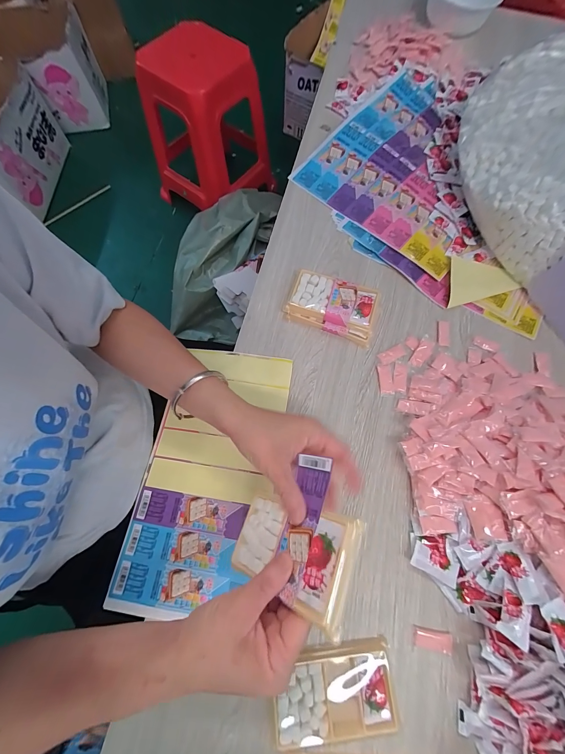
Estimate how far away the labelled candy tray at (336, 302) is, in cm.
44.4
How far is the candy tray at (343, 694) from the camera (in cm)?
30.6
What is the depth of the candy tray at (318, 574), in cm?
25.5
